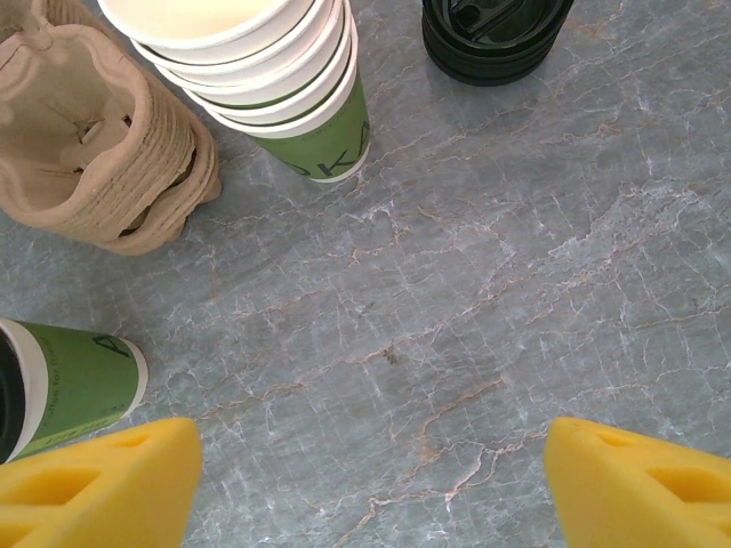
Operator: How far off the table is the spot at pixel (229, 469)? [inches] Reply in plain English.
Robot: It's 0.0 in up.
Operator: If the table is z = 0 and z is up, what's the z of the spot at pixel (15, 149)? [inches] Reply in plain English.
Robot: Its height is 3.7 in.
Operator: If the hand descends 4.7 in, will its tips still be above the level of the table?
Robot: yes
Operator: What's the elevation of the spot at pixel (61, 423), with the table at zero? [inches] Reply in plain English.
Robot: It's 3.2 in up.
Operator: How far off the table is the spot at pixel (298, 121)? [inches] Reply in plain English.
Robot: Its height is 4.3 in.
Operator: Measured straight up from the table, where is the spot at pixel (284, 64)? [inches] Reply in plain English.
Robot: Its height is 5.8 in.
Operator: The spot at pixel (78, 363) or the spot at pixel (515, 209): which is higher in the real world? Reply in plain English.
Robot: The spot at pixel (78, 363) is higher.
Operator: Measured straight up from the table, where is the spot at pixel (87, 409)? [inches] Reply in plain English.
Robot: Its height is 2.6 in.
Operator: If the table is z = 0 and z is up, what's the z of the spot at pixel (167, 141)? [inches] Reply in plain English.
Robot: It's 3.7 in up.
